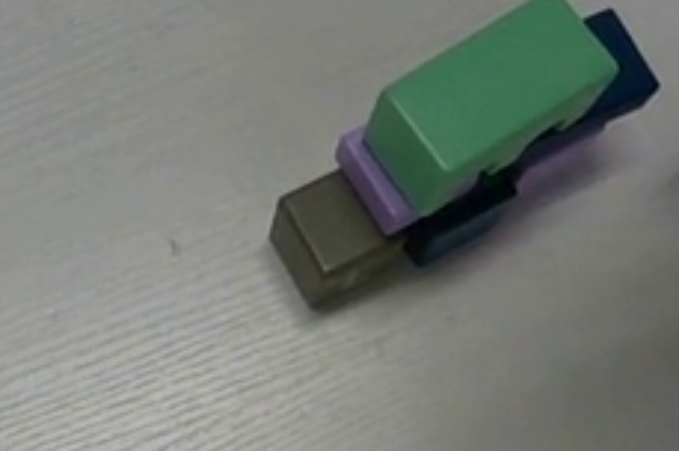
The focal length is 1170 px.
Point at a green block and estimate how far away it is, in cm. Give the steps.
Location: (464, 114)
Endpoints: (382, 168), (591, 32)
Size in the image = √((591 − 382)² + (168 − 32)²) = 249 px
Physical size ≈ 6.5 cm
Distance = focal length × physical size ÷ size in the image = 1170 × 6.5 ÷ 249 = 30.5 cm
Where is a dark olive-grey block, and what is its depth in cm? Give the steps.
Location: (327, 235)
Endpoints: (304, 188), (361, 285)
Size in the image = √((361 − 304)² + (285 − 188)²) = 113 px
Physical size ≈ 3.4 cm
Distance = focal length × physical size ÷ size in the image = 1170 × 3.4 ÷ 113 = 35.2 cm
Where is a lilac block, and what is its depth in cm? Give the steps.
Location: (386, 203)
Endpoints: (342, 136), (402, 228)
Size in the image = √((402 − 342)² + (228 − 136)²) = 110 px
Physical size ≈ 3.2 cm
Distance = focal length × physical size ÷ size in the image = 1170 × 3.2 ÷ 110 = 34.0 cm
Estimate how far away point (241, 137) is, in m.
0.382
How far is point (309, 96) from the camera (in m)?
0.386
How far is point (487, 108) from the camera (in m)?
0.304
